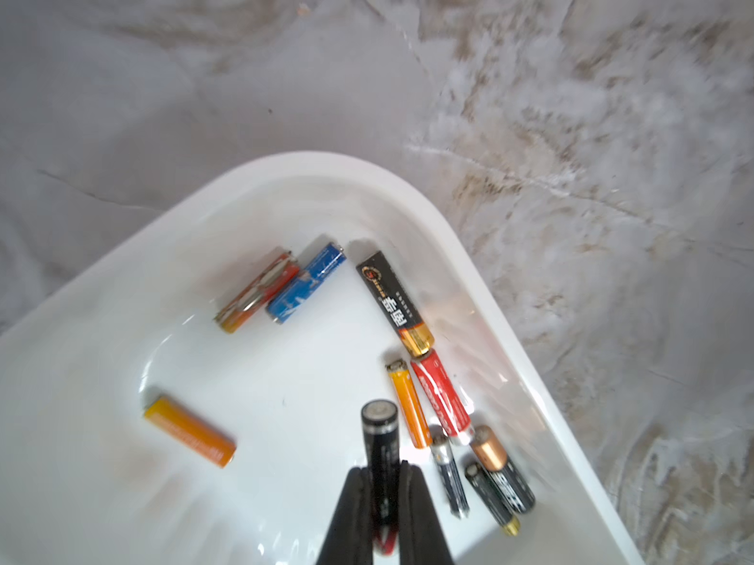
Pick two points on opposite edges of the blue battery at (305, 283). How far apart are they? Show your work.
Actual size ~ 4.3 cm
Edge pixels: (272, 317), (341, 248)
Size in pixels = sqrt((341 - 272)**2 + (317 - 248)**2) = 98 px
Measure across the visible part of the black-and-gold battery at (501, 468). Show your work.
Actual size ~ 5.3 cm
Edge pixels: (475, 427), (528, 512)
Size in pixels = sqrt((528 - 475)**2 + (512 - 427)**2) = 100 px
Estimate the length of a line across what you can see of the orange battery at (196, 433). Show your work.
Actual size ~ 4.3 cm
Edge pixels: (152, 404), (232, 457)
Size in pixels = sqrt((232 - 152)**2 + (457 - 404)**2) = 96 px
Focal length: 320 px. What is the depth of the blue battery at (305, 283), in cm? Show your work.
Depth = focal length * actual size / size in pixels = 320 * 4.3 / 98 = 14.0 cm
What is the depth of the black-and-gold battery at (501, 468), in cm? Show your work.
Depth = focal length * actual size / size in pixels = 320 * 5.3 / 100 = 17.0 cm
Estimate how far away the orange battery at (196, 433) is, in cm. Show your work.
Depth = focal length * actual size / size in pixels = 320 * 4.3 / 96 = 14.3 cm
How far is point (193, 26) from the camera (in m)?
0.133
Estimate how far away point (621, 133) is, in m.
0.163
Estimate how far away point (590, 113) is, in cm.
16.0
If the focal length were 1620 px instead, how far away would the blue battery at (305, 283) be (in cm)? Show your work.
Depth = focal length * actual size / size in pixels = 1620 * 4.3 / 98 = 71.1 cm
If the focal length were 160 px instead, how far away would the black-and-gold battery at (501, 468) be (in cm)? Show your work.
Depth = focal length * actual size / size in pixels = 160 * 5.3 / 100 = 8.5 cm
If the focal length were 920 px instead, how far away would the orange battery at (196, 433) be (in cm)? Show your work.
Depth = focal length * actual size / size in pixels = 920 * 4.3 / 96 = 41.2 cm
